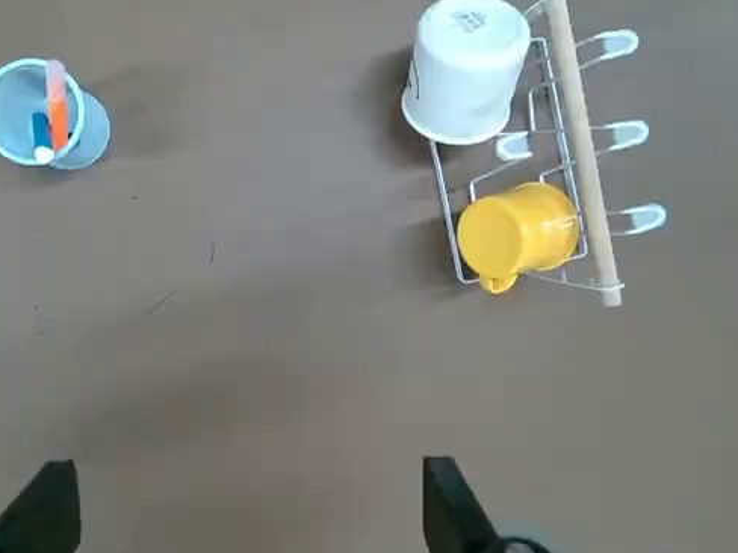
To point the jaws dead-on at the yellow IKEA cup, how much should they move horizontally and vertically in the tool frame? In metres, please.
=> right 0.179 m, up 0.040 m
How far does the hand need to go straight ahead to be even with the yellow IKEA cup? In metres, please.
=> 0.291 m
